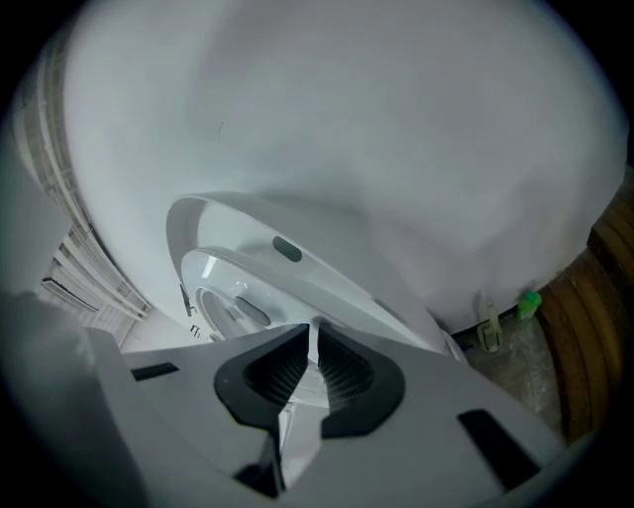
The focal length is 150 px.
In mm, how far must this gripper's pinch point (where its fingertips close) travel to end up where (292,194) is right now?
154

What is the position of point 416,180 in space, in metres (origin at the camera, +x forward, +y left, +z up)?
(0.142, -0.113, 0.083)

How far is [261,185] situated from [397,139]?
176 millimetres

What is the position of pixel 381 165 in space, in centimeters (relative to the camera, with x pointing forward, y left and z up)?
(14.6, -7.2, 9.8)

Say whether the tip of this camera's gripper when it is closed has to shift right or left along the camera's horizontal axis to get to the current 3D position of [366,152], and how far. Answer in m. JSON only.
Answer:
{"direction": "right", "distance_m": 0.061}

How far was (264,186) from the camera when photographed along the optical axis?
188 millimetres

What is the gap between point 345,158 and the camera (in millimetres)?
153

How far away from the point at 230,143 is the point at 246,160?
0.033 m

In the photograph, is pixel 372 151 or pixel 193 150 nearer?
pixel 372 151

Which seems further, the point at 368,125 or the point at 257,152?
the point at 257,152

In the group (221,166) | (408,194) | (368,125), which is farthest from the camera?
(221,166)

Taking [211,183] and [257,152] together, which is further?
[211,183]

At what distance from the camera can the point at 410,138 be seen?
122mm

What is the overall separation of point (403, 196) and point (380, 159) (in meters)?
0.051

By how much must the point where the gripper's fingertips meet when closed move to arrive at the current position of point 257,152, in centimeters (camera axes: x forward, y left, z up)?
(5.7, 7.0, 18.1)

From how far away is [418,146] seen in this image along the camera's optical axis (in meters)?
0.124

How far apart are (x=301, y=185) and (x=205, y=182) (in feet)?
0.545

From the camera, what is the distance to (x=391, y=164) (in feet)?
0.467

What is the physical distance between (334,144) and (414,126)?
3.59 inches

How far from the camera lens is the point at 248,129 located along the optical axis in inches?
5.69

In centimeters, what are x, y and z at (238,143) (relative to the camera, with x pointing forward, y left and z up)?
(15.7, 10.3, 14.3)

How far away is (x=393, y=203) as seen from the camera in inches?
6.45

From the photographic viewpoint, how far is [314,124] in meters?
0.135

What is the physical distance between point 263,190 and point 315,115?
0.376 ft

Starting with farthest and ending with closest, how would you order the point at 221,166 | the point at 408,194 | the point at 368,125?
1. the point at 221,166
2. the point at 408,194
3. the point at 368,125

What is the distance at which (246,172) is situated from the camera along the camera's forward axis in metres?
0.180
